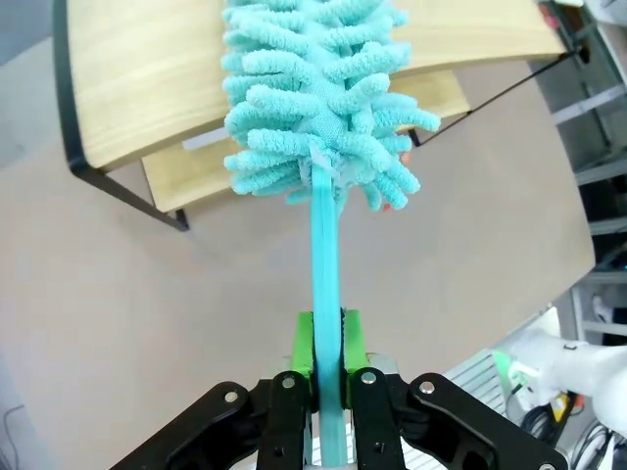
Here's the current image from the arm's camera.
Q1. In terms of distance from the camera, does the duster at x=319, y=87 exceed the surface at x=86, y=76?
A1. No

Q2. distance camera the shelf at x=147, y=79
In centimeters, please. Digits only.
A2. 16.6

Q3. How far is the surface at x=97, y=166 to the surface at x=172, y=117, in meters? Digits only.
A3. 0.048

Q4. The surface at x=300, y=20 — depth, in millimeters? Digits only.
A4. 122

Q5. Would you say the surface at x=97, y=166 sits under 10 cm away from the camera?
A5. No

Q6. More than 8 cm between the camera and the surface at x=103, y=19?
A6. Yes

